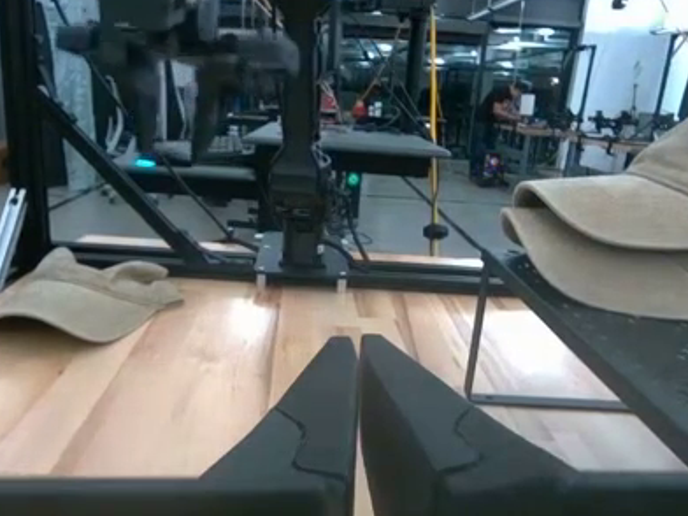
am i right that pixel (171, 290) is further from camera than pixel (620, 109) -> no
Say how much deeper pixel (367, 283) sits than pixel (269, 444). (Unit: centimeters) Round it. Say it as you would aloud. -> seventy-two centimetres
Please report the distance between the lens and pixel (43, 387). (Unit: centimeters) Round it. Say it as you would aloud. -> forty-seven centimetres
How far is pixel (43, 387) from pixel (367, 283) in centimeters? Round it. Say it as you would aloud. -> forty-four centimetres
Work out how far pixel (269, 444) is from pixel (480, 62). (Unit: centimeters) Round it. Say it as you would aloud. -> five hundred forty-one centimetres
Would you say pixel (480, 62) or pixel (74, 301) is farther from the camera? -> pixel (480, 62)
